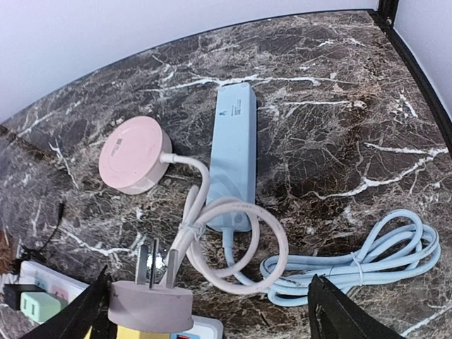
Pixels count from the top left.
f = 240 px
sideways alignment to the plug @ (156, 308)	Left: 0.02 m
